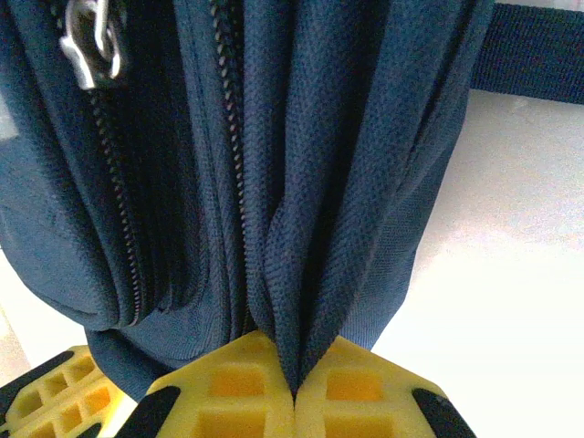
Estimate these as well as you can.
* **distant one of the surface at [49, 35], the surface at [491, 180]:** surface at [491, 180]
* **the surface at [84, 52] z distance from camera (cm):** 7.3
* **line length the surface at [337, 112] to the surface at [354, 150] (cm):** 0.8
